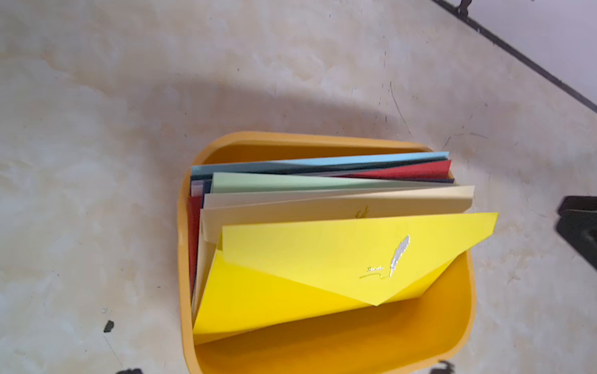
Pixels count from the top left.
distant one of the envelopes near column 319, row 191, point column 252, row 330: point column 252, row 330
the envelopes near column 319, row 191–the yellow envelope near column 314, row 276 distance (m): 0.049
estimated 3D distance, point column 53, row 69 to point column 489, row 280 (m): 0.472
